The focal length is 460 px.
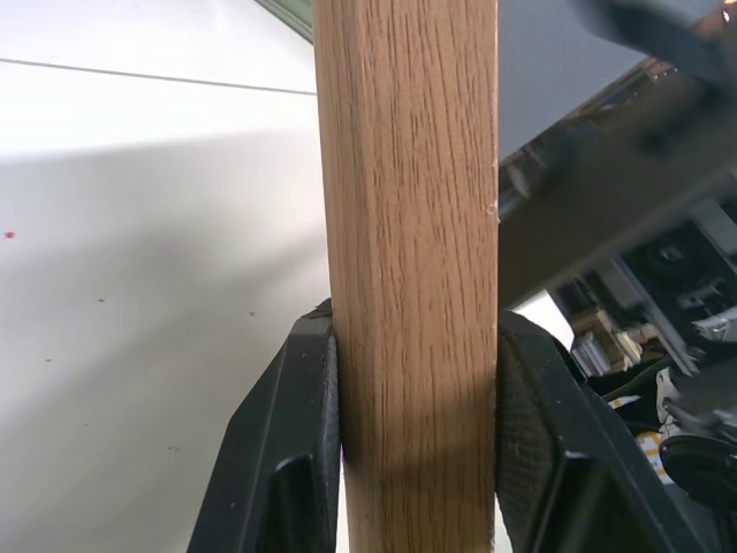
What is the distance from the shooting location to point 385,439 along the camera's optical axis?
7.6 cm

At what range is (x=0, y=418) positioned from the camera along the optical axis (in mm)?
148

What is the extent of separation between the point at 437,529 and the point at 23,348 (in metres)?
0.160

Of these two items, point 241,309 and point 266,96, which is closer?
point 241,309

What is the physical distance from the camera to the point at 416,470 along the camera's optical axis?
7.7 cm

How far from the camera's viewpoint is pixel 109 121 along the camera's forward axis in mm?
237

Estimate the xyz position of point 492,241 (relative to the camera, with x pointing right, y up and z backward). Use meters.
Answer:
(0.021, 0.006, -0.077)

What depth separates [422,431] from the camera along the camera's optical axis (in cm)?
7.6

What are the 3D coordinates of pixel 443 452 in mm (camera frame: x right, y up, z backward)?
(13, -30, -77)

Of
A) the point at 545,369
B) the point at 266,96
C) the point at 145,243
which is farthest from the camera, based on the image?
the point at 266,96

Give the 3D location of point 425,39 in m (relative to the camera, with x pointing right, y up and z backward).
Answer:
(0.009, 0.039, -0.074)

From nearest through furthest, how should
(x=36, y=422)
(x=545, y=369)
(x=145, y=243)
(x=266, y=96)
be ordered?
(x=545, y=369) < (x=36, y=422) < (x=145, y=243) < (x=266, y=96)

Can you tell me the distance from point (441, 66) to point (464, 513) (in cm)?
7.7

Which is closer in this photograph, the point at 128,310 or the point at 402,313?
the point at 402,313

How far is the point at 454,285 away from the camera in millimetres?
76

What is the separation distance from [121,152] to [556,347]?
0.772 ft

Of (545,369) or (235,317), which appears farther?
(235,317)

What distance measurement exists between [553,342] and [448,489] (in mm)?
31

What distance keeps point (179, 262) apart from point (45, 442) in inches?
3.90

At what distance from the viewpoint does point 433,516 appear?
0.079 metres

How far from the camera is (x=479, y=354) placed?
7.6 centimetres

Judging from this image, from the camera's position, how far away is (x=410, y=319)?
0.245 feet

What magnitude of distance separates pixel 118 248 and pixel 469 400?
0.616ft
